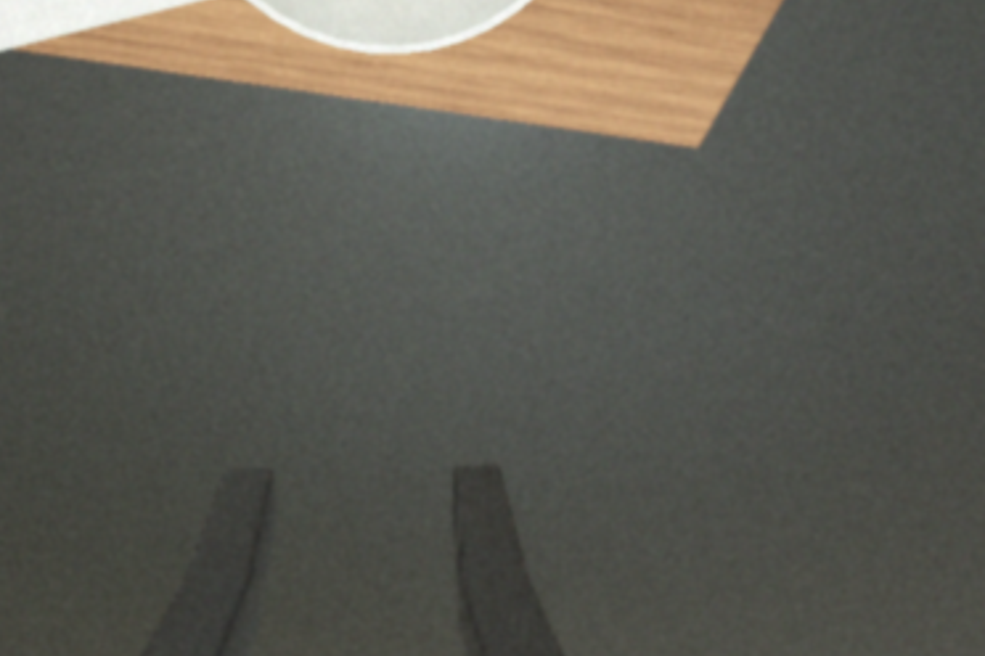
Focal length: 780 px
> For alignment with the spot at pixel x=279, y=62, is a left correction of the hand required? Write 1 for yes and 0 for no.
1
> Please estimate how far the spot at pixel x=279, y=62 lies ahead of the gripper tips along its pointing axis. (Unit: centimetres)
35.1 cm.
